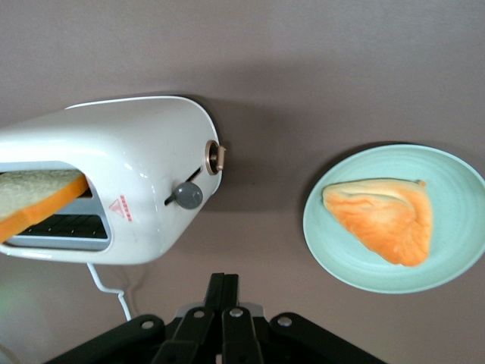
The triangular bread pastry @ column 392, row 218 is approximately 9.9 centimetres in width.
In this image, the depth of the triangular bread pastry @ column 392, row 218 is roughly 30.4 centimetres.
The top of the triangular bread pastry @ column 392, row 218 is 4.9 centimetres above the work surface.
